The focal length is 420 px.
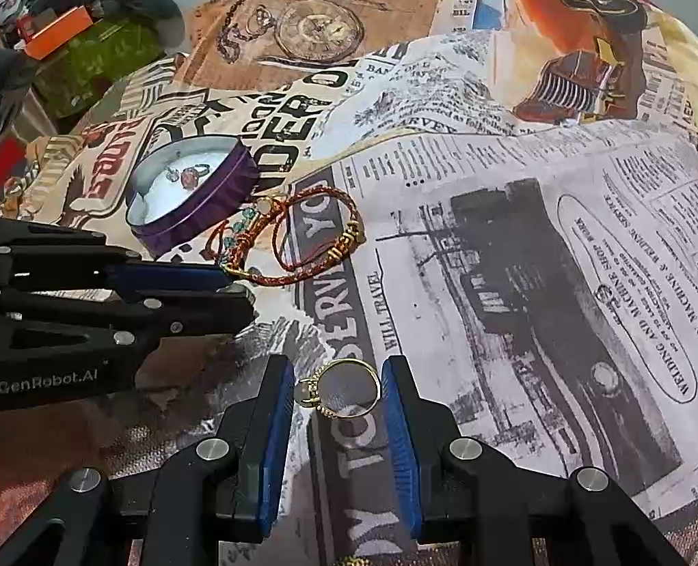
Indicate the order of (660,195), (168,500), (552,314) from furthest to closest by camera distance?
(660,195) > (552,314) > (168,500)

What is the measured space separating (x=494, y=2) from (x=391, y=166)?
1.764ft

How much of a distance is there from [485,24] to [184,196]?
1.709ft

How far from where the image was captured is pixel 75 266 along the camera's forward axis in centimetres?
16.1

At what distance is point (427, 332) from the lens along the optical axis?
16.9 cm

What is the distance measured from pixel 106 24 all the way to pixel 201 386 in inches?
67.43

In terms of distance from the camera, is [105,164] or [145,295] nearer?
[145,295]

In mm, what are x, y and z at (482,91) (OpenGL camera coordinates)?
(115, 160, -318)

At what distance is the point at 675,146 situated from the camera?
0.229m

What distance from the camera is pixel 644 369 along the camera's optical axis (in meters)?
0.148

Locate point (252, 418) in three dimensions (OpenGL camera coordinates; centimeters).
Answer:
(-2.2, -3.1, -9.3)

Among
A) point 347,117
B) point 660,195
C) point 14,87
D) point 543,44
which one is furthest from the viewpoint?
point 543,44

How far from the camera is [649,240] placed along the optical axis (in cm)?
18.9

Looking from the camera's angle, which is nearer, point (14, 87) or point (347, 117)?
point (14, 87)

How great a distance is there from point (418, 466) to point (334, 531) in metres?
0.051

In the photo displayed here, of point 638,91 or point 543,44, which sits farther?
point 543,44

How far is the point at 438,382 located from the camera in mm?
154

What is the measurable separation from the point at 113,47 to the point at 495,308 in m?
1.742

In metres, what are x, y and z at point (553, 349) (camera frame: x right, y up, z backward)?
(0.086, -0.028, -0.163)

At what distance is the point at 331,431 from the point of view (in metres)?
0.141

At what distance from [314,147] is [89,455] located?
0.252 meters

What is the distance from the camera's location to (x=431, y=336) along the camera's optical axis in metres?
0.167

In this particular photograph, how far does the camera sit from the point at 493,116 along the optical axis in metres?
0.268
